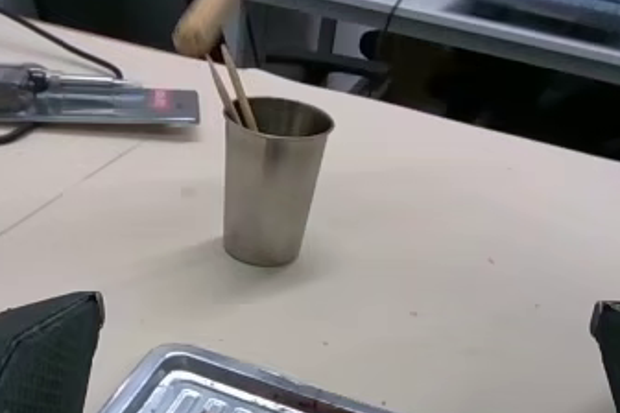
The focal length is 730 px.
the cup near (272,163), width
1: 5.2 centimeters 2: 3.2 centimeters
1
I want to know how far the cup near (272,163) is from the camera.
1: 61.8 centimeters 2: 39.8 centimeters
2
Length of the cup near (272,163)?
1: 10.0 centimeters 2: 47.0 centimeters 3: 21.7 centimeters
1
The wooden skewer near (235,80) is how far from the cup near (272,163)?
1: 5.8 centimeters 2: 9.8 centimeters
1
